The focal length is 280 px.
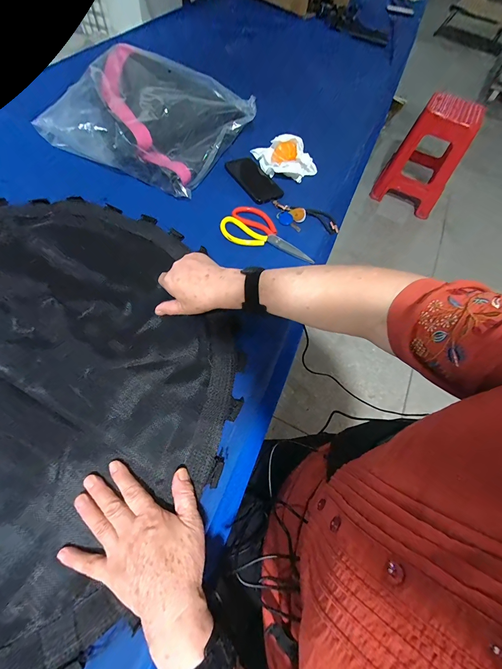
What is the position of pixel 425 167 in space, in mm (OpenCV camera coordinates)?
(1184, -1130, 1881)

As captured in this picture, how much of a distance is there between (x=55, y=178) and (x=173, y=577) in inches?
30.10

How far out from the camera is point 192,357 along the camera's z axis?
1.469 ft

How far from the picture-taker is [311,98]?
1434 mm

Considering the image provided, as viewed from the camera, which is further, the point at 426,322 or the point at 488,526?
the point at 426,322

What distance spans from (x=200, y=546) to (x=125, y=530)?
8.9 centimetres

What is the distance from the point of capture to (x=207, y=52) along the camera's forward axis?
48.22 inches

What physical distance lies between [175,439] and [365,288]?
0.32 metres

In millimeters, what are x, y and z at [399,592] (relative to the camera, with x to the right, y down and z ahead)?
(98, 171, 184)

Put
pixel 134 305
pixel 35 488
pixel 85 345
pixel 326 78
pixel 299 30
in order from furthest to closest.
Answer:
pixel 326 78
pixel 299 30
pixel 134 305
pixel 85 345
pixel 35 488

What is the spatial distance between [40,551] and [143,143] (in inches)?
28.07

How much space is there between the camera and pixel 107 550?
0.32 metres

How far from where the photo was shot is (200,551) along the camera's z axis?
0.31 metres

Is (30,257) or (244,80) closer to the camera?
(30,257)

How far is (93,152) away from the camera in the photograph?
65.0 centimetres

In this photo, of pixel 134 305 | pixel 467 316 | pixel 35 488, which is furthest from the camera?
pixel 134 305

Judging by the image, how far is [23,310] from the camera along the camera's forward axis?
46.2 cm

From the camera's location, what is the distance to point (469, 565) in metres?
0.17

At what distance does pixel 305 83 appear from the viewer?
1.35m

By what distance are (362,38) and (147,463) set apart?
1804mm

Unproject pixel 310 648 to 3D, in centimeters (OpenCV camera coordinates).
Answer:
(4.1, 21.6, 19.1)

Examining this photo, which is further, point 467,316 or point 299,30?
point 299,30

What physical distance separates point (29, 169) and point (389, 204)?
1922 millimetres
